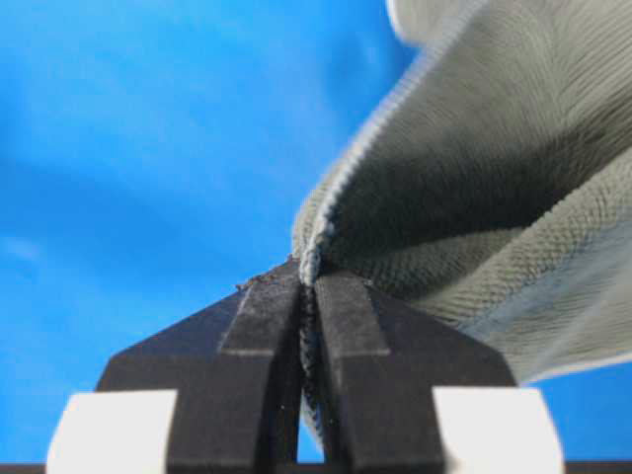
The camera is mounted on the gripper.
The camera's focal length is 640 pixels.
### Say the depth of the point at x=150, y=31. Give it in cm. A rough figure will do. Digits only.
30

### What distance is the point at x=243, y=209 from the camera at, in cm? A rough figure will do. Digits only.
29

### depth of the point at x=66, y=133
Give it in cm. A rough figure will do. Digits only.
31

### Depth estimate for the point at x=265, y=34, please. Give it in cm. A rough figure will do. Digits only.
29

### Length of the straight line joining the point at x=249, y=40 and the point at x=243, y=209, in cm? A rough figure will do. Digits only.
8

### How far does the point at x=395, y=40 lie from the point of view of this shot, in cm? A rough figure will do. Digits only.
28

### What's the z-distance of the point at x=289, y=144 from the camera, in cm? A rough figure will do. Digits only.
29

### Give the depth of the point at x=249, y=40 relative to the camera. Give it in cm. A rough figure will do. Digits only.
29

